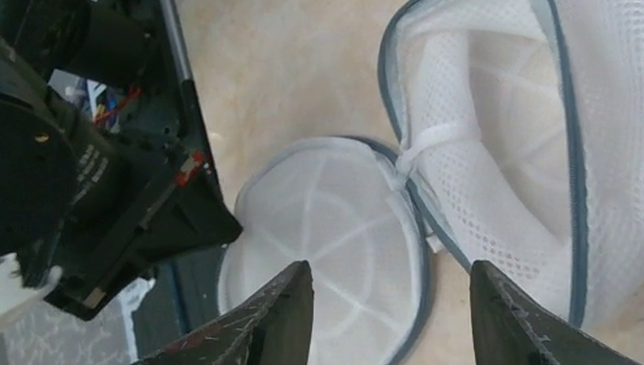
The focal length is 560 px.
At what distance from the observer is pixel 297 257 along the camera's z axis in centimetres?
37.3

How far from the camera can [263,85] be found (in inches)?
16.85

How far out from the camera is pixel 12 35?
413mm

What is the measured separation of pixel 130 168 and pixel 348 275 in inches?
5.33

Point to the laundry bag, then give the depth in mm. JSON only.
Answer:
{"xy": [635, 99], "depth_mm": 204}

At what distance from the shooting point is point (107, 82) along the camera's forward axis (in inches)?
19.72

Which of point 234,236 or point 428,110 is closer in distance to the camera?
point 428,110

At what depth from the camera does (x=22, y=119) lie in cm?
18.5

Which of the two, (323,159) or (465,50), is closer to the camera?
(465,50)

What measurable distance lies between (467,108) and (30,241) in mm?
194

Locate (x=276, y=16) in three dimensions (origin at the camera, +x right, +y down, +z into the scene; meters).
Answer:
(-0.032, -0.124, 0.432)

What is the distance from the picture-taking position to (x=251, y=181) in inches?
16.11

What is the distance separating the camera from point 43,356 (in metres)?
0.543

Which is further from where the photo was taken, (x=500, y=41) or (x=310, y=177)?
(x=310, y=177)

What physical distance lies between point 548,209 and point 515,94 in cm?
6.6

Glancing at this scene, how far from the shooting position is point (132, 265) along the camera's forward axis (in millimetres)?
314

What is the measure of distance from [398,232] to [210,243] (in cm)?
12.2

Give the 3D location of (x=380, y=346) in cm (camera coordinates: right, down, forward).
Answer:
(3.4, 9.5, 32.4)
